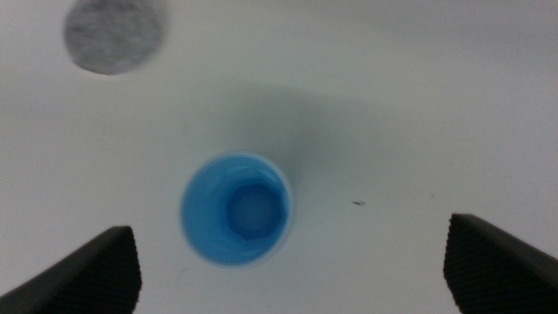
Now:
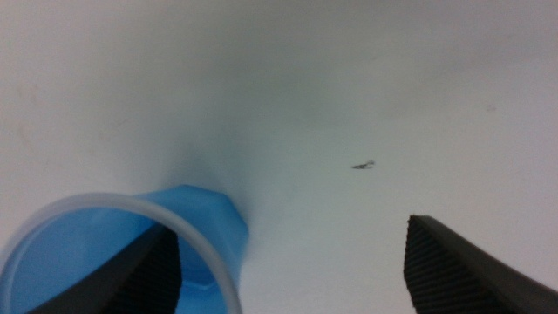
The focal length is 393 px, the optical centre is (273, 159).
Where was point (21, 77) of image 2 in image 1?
[202, 103]
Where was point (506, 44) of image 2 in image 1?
[458, 176]
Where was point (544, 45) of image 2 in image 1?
[478, 183]
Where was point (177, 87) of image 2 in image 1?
[281, 137]
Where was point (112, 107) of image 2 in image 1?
[243, 135]
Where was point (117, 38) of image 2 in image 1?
[260, 103]
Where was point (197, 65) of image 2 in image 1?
[296, 130]
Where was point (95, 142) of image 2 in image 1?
[226, 149]
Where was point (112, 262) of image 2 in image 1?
on the gripper
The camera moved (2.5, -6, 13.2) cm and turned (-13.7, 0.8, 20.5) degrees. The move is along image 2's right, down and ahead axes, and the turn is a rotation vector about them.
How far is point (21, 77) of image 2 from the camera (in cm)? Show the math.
In image 1: (202, 103)
Lens distortion: small
Without the rotation = (202, 103) rotated by (13.7, -0.8, -20.5) degrees = (159, 36)
Disparity in x = 159 - 21 = 138 px
Pixels from centre = 159 - 273 = -114 px
Depth = (focal length · move right - pixels from centre · move ahead) / disparity = (393 · 2.5 - (-114) · 13.2) / 138 = (982.5 - (-1504.8)) / 138 = 2487.3 / 138 = 18.0 cm
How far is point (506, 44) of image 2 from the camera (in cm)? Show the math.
In image 1: (458, 176)
Lens distortion: small
Without the rotation = (458, 176) rotated by (13.7, -0.8, -20.5) degrees = (435, 15)
Disparity in x = 435 - 506 = -71 px
Pixels from centre = 435 - 273 = 162 px
Depth = (focal length · move right - pixels from centre · move ahead) / disparity = (393 · 2.5 - 162 · 13.2) / (-71) = (982.5 - 2138.4) / (-71) = -1155.9 / (-71) = 16.3 cm
